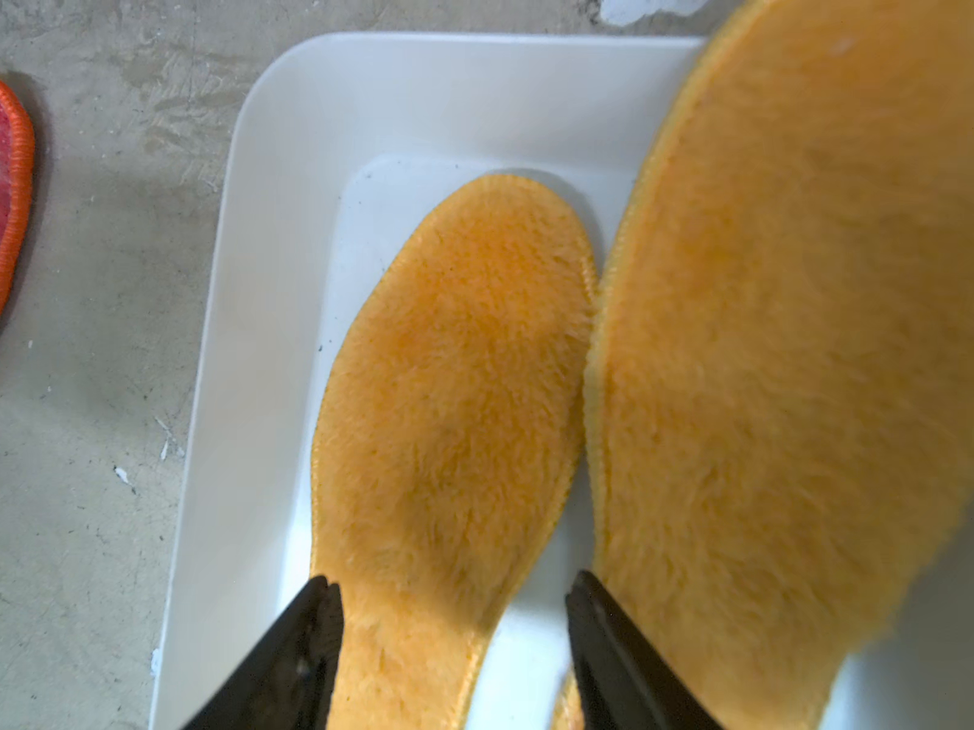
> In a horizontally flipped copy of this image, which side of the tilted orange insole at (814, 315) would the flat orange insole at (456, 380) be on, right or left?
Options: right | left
right
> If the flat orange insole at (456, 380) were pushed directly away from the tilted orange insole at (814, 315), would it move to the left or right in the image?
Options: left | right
left
